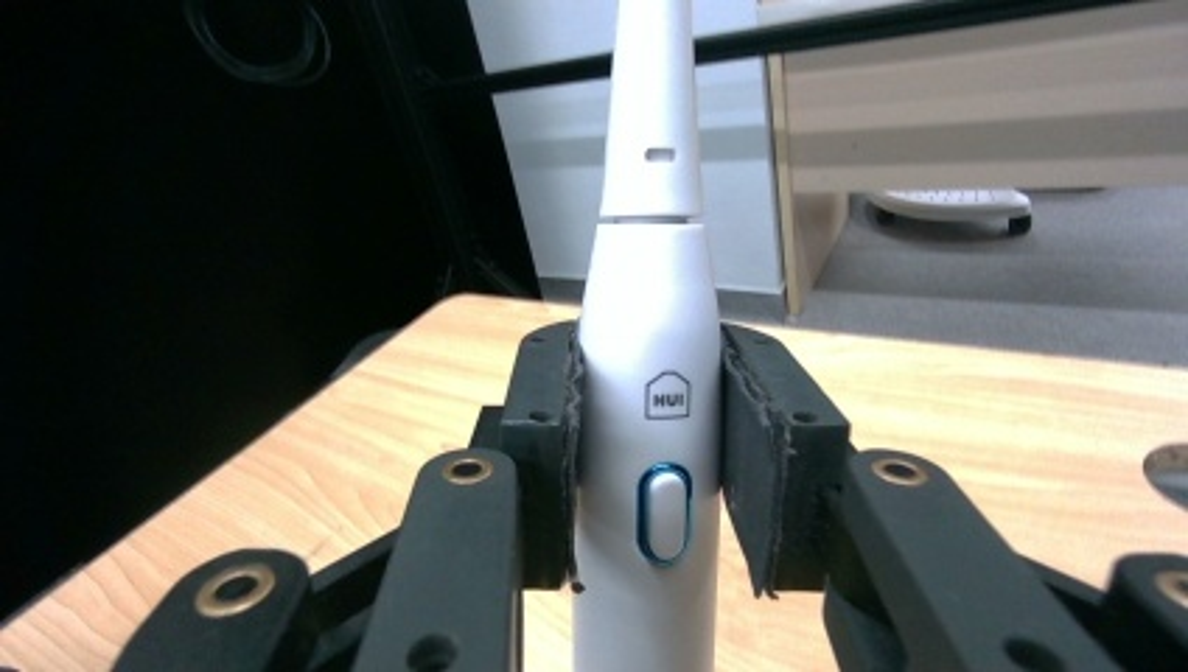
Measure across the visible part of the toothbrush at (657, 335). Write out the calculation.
Real size ≈ 2.2 cm
Endpoints: (578, 334), (718, 337)
Apparent size = √((718 − 578)² + (337 − 334)²) = 140 px
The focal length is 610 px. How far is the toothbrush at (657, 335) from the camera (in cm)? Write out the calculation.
Depth = focal length × real size ÷ apparent size = 610 × 2.2 ÷ 140 = 9.6 cm
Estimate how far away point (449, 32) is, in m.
1.285
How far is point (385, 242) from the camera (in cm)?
137.2
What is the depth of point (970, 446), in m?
0.309
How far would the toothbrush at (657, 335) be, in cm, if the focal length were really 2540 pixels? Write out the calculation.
Depth = focal length × real size ÷ apparent size = 2540 × 2.2 ÷ 140 = 39.9 cm
